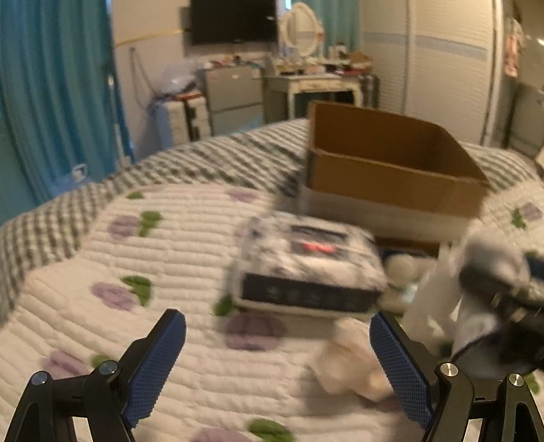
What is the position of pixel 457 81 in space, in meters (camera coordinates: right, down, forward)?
(1.481, -1.172, 1.551)

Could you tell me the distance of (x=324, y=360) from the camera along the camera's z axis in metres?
0.166

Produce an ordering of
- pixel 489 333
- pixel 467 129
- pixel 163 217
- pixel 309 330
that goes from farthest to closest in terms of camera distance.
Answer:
pixel 467 129 → pixel 163 217 → pixel 309 330 → pixel 489 333

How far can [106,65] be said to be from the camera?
1.408m

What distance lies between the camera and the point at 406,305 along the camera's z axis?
21.8cm

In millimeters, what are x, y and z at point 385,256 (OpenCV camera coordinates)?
(121, 37, 266)

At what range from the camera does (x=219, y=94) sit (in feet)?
5.201

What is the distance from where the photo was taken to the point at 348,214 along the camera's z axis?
270 millimetres

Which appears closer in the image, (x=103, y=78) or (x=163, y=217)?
(x=163, y=217)

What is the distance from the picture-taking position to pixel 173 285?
245mm

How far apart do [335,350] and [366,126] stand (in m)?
0.338

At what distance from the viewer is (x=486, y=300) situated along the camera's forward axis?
0.111 m

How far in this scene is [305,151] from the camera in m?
0.255

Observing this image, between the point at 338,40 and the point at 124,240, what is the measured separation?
2680mm

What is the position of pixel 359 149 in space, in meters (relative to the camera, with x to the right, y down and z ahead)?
(0.140, -0.117, 0.407)

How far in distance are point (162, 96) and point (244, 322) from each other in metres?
1.795

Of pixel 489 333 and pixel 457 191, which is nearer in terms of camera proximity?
pixel 489 333

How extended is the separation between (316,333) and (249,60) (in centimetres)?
212.2

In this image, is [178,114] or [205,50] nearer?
[178,114]

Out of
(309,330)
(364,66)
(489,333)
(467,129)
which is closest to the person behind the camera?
(489,333)

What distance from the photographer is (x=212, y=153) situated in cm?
45.2

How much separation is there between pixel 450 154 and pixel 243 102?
1.641 m

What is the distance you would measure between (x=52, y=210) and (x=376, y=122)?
495mm
